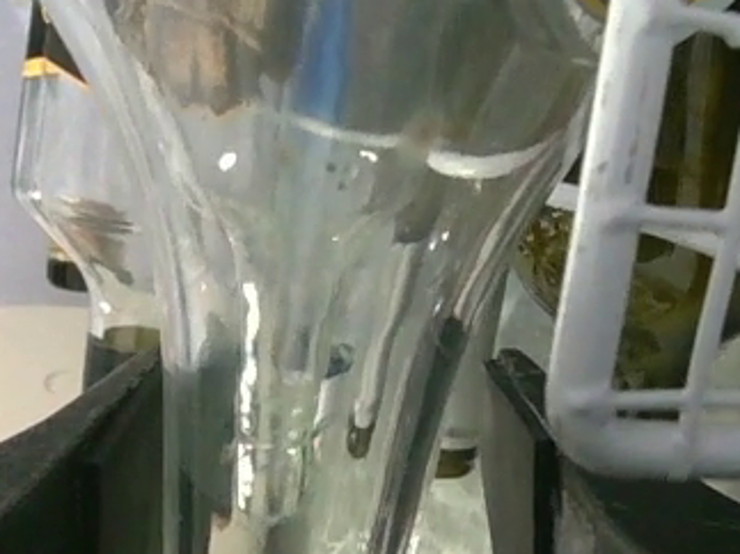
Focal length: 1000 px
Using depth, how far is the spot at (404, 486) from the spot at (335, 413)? 13 mm.
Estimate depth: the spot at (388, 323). 121 mm.
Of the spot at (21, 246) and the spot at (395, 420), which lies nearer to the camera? The spot at (395, 420).
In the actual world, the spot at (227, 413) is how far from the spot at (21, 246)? 708 mm.
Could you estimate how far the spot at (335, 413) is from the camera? 121 mm.
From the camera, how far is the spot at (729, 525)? 78 mm.
